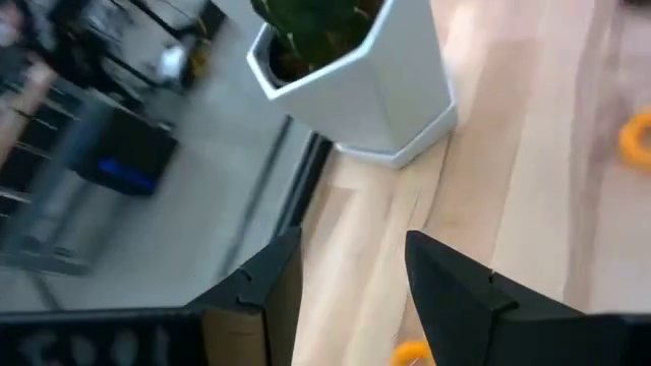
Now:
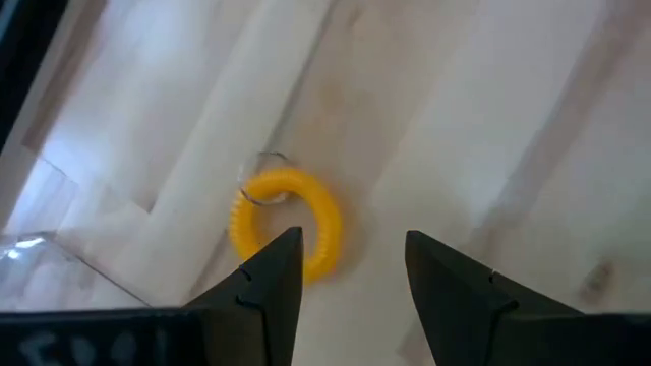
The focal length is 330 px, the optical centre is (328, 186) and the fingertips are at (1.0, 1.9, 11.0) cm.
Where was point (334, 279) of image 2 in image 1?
out of view
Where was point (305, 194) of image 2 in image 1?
[424, 354]
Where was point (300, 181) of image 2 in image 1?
[421, 348]
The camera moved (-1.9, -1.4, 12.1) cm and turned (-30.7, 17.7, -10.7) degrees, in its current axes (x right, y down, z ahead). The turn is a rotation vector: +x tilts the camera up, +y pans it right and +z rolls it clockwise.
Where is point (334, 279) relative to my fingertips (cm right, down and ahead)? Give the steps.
In image 1: out of view, so can't triangulate
Depth by eye ≈ 14.4 cm
Right of the camera = (x − centre x) × depth ÷ focal length = (334 − 328) × 14.4 ÷ 330 = 0.3 cm
Down from the camera = (y − centre y) × depth ÷ focal length = (279 − 186) × 14.4 ÷ 330 = 4.1 cm
Offset = (right, down, depth) − fingertips = (0.3, 4.1, 14.4) − (1.0, 1.9, 11.0) = (-0.7, 2.2, 3.4) cm
Would closing now pinch that exact spot? no
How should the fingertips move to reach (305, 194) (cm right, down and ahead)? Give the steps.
In image 1: (424, 354)
Lens distortion: small, but the parallax is too slight for a reliable depth
Depth by eye ≈ 13.8 cm
Right of the camera = (x − centre x) × depth ÷ focal length = (305 − 328) × 13.8 ÷ 330 = -1.0 cm
Down from the camera = (y − centre y) × depth ÷ focal length = (194 − 186) × 13.8 ÷ 330 = 0.3 cm
Offset = (right, down, depth) − fingertips = (-1.0, 0.3, 13.8) − (1.0, 1.9, 11.0) = (-2.0, -1.6, 2.8) cm
Would closing now pinch that exact spot? no
